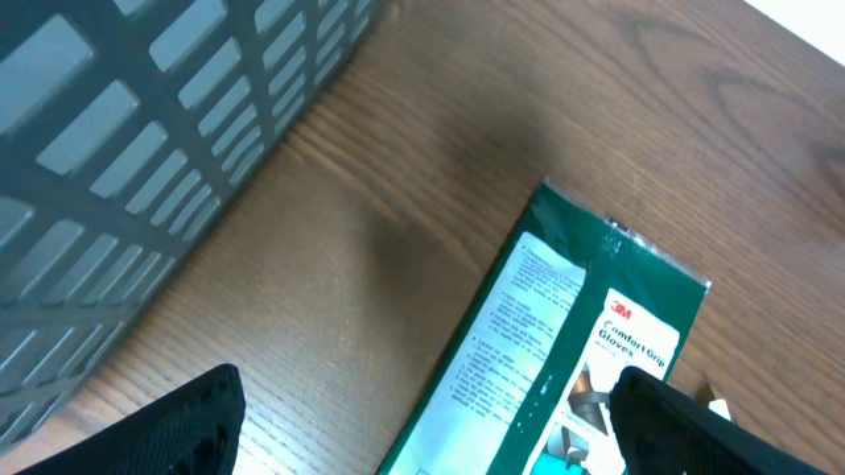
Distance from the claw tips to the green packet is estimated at 21.4 centimeters.
